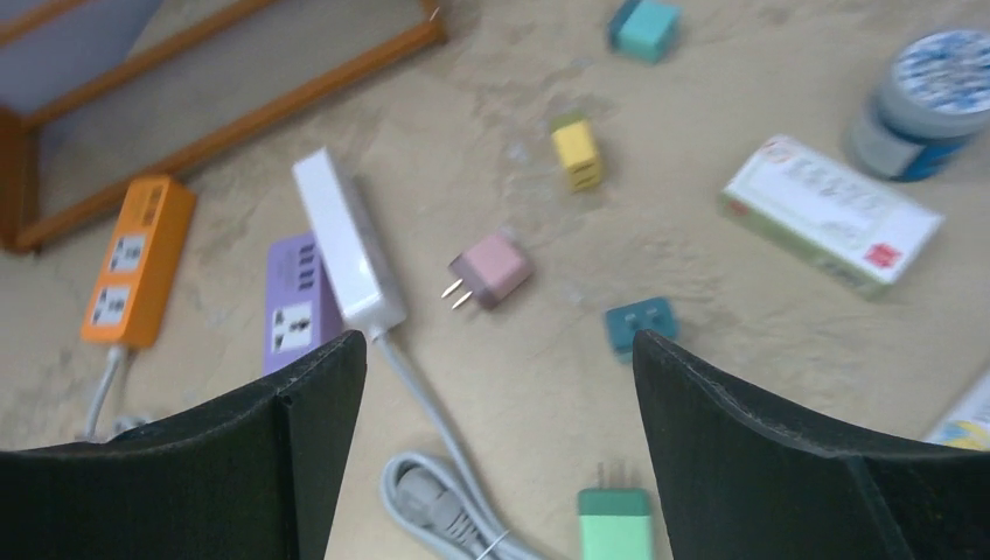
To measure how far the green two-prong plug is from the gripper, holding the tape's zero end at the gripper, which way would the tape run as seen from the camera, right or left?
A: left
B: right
B
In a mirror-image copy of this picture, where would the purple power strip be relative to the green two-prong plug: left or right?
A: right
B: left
A
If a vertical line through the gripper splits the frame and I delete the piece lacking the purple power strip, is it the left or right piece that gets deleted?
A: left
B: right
B
